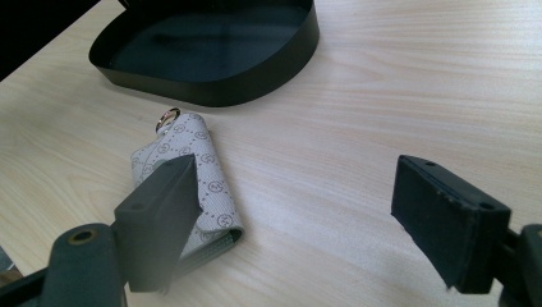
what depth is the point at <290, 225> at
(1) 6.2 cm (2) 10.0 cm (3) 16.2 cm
3
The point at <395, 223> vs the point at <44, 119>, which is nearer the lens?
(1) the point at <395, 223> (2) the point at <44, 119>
1
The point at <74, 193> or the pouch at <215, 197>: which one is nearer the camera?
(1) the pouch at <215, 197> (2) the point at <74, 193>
1
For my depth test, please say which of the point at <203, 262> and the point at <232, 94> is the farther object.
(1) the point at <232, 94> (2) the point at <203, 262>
1
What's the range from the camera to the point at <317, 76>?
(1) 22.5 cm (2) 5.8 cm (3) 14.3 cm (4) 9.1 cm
1
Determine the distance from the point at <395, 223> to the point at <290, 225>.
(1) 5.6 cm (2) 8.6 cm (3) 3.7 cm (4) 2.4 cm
1
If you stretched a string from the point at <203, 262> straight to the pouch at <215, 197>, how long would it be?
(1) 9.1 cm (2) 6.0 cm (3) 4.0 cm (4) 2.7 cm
3
